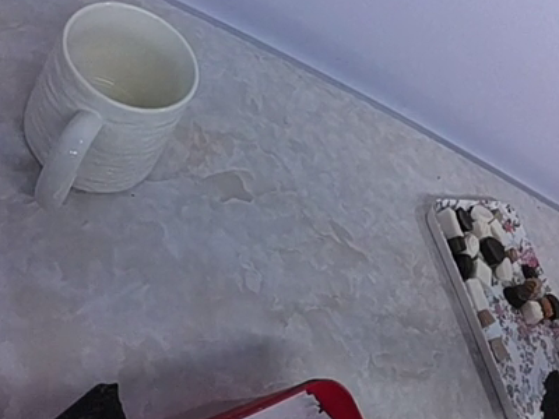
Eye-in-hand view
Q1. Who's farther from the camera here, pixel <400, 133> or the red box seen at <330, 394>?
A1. pixel <400, 133>

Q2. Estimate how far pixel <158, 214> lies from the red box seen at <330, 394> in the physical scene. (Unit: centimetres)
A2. approx. 16.5 centimetres

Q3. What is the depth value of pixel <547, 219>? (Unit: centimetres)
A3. approx. 74.5 centimetres

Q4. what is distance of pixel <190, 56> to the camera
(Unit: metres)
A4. approx. 0.303 metres

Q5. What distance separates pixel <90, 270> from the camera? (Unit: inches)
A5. approx. 11.4 inches

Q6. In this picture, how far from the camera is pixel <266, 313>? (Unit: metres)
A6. approx. 0.348 metres

